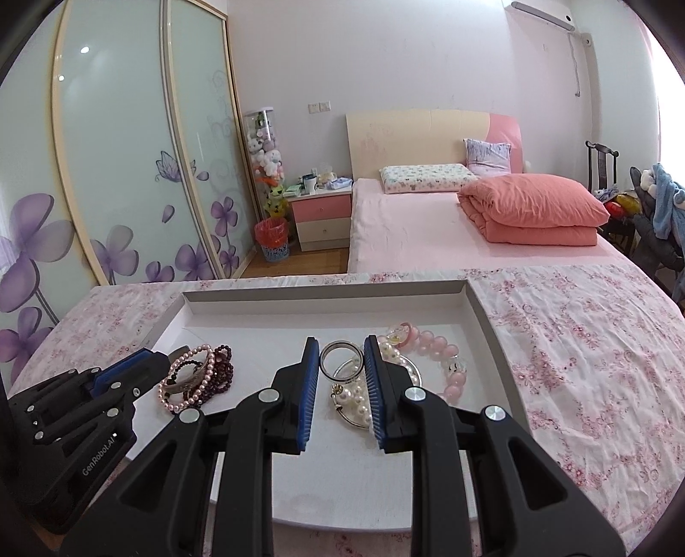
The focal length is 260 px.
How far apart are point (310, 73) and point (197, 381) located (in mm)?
2218

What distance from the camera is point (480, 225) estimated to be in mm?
1080

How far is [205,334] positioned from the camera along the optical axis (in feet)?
0.864

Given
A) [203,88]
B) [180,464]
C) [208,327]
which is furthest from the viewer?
[203,88]

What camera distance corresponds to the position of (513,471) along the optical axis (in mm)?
40

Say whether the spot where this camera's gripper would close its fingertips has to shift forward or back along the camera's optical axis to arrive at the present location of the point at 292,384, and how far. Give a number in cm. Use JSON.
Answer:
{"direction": "back", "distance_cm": 4.5}

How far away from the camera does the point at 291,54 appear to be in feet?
4.974

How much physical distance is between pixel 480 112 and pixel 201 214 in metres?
2.190

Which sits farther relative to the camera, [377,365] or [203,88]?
[203,88]

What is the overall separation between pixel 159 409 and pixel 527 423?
28.8 centimetres

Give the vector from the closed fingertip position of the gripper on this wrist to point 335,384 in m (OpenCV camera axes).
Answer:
(-0.006, 0.045, 0.061)

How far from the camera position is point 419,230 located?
1.136m

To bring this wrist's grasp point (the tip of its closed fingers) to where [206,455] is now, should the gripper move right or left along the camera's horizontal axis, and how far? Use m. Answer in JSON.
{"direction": "left", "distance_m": 0.041}

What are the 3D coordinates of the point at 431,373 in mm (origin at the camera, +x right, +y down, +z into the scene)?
(71, 76, 192)

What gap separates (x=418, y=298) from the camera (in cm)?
25.1

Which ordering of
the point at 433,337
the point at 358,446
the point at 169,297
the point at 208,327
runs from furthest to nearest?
the point at 169,297 → the point at 208,327 → the point at 433,337 → the point at 358,446

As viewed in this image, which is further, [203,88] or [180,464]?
[203,88]

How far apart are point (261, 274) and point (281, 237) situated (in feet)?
1.026

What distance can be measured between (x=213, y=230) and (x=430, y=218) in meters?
1.322

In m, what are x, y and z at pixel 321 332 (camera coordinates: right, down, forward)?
(-0.020, 0.052, 0.250)

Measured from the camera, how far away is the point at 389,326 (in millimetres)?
243

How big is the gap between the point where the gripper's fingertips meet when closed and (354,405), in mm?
69

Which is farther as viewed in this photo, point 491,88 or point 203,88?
point 491,88

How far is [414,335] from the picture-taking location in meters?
0.216

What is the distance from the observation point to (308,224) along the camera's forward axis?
1.946m

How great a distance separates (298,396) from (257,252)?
2.235m

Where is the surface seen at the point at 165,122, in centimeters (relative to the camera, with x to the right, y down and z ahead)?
(-97.5, -85.6, 102.4)
